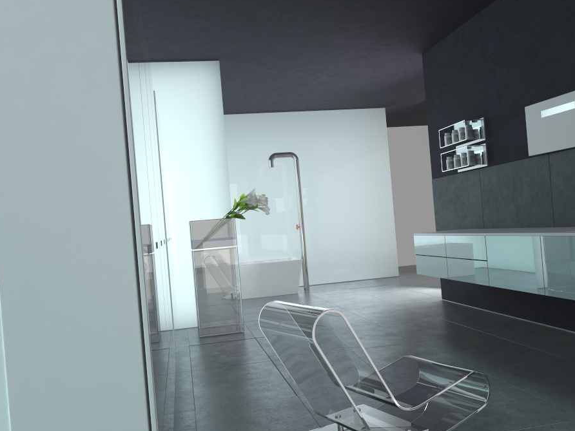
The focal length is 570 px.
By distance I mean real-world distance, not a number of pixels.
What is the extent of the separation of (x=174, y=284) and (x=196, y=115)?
8.48 ft

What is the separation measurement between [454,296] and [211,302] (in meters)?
3.58

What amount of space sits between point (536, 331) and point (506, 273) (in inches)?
35.2

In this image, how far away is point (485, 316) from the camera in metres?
7.08

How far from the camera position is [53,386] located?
162cm

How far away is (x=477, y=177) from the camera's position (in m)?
7.44

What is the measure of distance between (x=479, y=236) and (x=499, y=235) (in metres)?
0.39

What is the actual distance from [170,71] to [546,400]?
251 inches

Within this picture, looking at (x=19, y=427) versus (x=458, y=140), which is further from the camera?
(x=458, y=140)

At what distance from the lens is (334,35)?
7.60 meters

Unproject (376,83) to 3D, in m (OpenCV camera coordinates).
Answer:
(1.62, -2.41, 10.46)

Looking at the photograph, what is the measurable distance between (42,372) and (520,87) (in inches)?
241

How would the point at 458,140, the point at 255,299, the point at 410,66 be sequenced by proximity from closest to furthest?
the point at 458,140
the point at 410,66
the point at 255,299

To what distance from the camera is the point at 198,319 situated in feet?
23.9

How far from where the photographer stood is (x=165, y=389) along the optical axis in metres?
2.35

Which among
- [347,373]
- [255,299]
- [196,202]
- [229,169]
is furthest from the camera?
[229,169]

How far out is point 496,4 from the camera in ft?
22.2

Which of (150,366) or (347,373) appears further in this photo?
(347,373)

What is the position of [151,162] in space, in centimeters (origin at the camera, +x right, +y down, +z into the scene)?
(-67, -26, 282)

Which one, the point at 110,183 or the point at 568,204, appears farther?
the point at 568,204

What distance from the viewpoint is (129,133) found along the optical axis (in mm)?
1680

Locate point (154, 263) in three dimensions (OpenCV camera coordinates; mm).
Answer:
(-534, 192, 2296)

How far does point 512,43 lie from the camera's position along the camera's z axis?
21.3 ft
